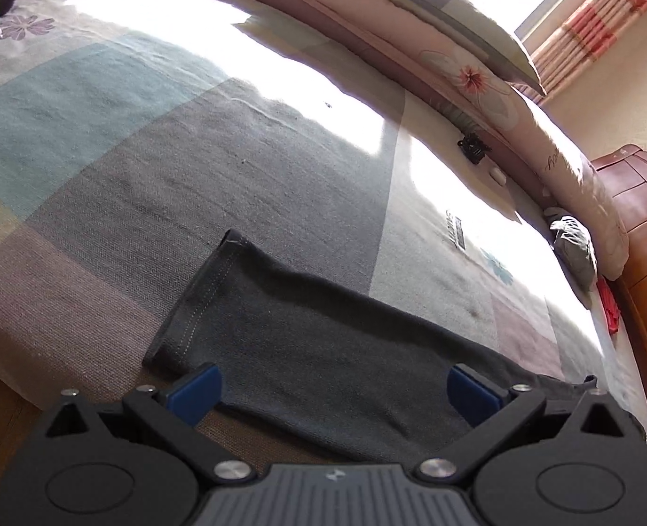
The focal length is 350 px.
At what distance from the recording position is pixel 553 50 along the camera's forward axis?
171.2cm

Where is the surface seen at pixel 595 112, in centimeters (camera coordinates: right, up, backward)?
(191.5, 111.9, -176.2)

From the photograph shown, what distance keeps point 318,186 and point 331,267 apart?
0.096 meters

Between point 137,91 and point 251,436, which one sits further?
point 137,91

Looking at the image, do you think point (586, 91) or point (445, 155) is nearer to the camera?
point (445, 155)

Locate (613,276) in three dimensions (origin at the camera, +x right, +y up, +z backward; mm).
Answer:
(1054, -30, -956)

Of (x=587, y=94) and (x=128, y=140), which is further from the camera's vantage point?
(x=587, y=94)

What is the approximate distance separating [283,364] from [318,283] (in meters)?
0.065

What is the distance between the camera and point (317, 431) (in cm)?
18.2

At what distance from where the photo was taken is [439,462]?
5.8 centimetres

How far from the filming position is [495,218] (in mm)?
592

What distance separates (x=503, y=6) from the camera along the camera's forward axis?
179.8cm

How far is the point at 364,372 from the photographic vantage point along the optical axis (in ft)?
0.741

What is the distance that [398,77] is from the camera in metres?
0.821

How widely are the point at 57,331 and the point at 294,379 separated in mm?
140

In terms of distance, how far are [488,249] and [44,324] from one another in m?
0.529

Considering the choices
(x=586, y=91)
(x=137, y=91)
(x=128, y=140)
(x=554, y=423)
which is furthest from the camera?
(x=586, y=91)

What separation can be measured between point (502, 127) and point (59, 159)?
0.958 meters

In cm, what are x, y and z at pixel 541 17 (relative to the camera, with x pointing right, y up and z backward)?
(154.3, 182.2, -170.0)

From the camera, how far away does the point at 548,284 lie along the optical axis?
0.564m

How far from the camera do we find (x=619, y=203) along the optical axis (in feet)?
3.942

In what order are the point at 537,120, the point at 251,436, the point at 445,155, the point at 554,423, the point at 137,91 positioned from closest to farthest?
the point at 554,423 → the point at 251,436 → the point at 137,91 → the point at 445,155 → the point at 537,120

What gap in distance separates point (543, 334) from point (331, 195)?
1.208 feet
